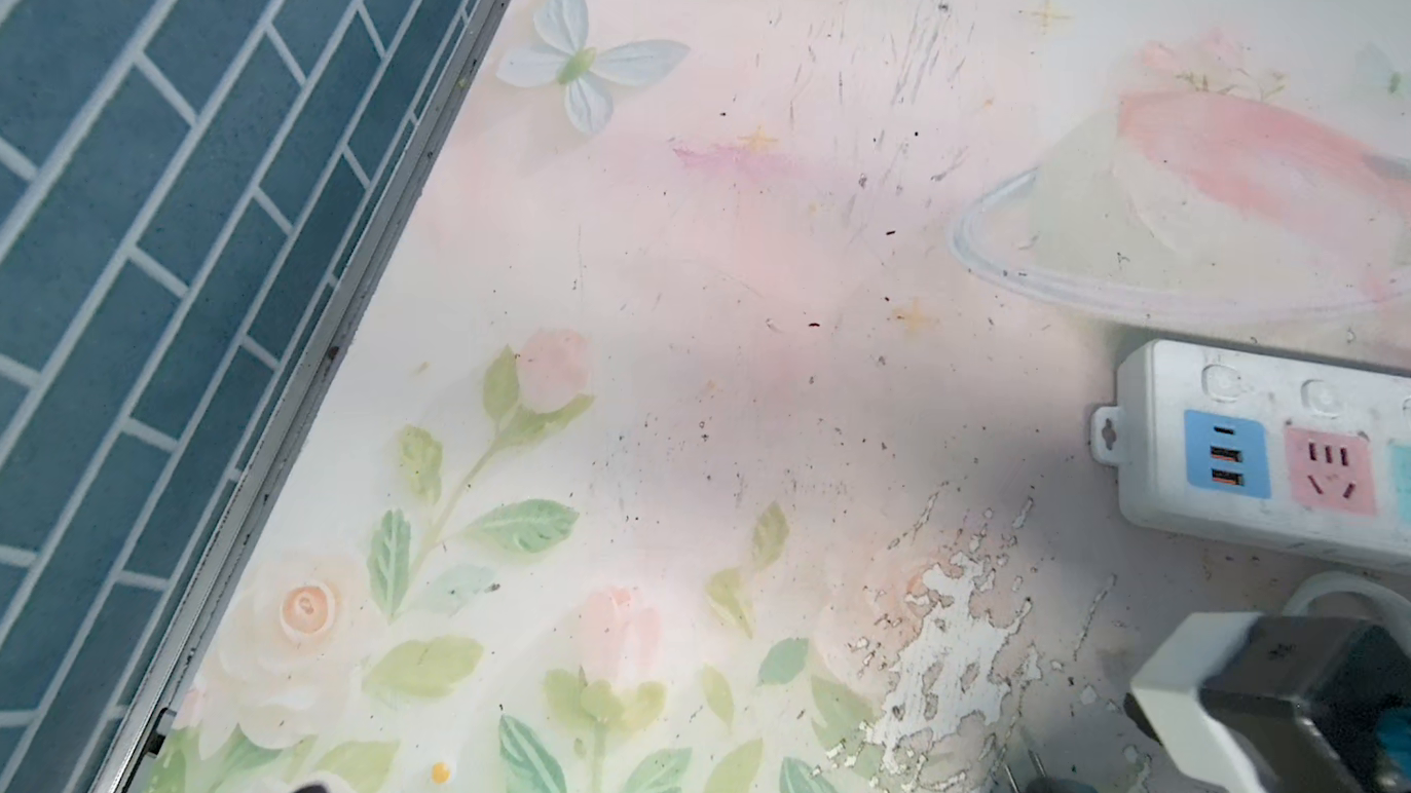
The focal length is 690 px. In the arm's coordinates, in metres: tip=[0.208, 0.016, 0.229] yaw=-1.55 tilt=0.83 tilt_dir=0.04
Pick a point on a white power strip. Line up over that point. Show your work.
White power strip: pixel (1205, 475)
Going straight down, the gripper lands at: (688, 712)
Error right in the image ~ 0.229 m
Error up in the image ~ 0.089 m
Image right, in the arm's axes = (cos(yaw), sin(yaw)) = (cos(-1.55), sin(-1.55)) = (0.021, -1.000)
Image up, in the arm's axes = (-sin(yaw), cos(yaw)) = (1.000, 0.021)
Move = error right * image right + error up * image up = 0.229 * (0.021, -1.000) + 0.089 * (1.000, 0.021) = (0.094, -0.227) m
Target = tip + move = (0.208, 0.016) + (0.094, -0.227) = (0.302, -0.211) m
Distance to move = sqrt(0.094**2 + (-0.227)**2) = 0.246 m
Already lined up (within 0.02 m)? 0.246 >= 0.02, so no
